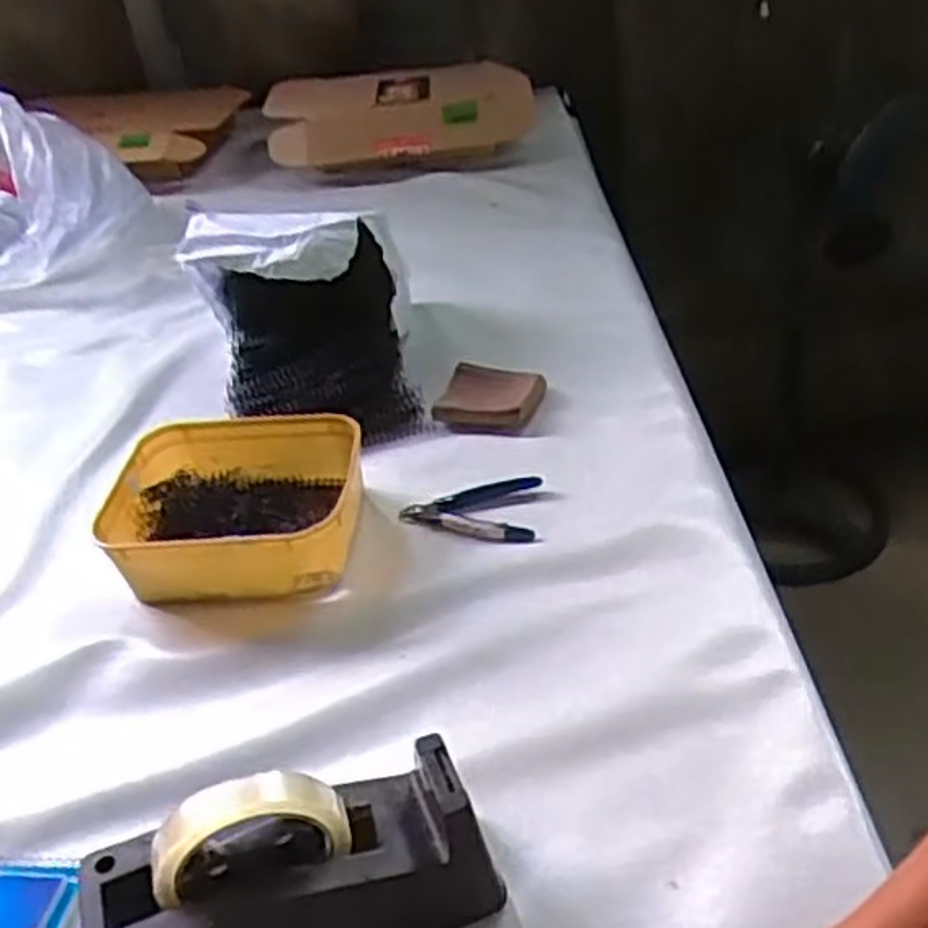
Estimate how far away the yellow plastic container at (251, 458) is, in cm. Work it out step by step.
Edge pixels: (99, 508), (361, 508)
Physical size across the line of sight ≈ 21.3 cm
Size in the image = 361 - 99 = 262 px
Focal length ≈ 990 px
Depth = focal length × physical size / size in the image = 990 × 21.3 / 262 = 80.5 cm
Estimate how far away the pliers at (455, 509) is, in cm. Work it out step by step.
Edge pixels: (399, 515), (543, 481)
Physical size across the line of sight ≈ 12.3 cm
Size in the image = √((543 - 399)² + (515 - 481)²) = 148 px
Depth = focal length × physical size / size in the image = 990 × 12.3 / 148 = 82.3 cm
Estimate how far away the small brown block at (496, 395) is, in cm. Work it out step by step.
Edge pixels: (444, 390), (540, 404)
Physical size across the line of sight ≈ 9.2 cm
Size in the image = √((540 - 444)² + (404 - 390)²) = 97 px
Depth = focal length × physical size / size in the image = 990 × 9.2 / 97 = 93.9 cm
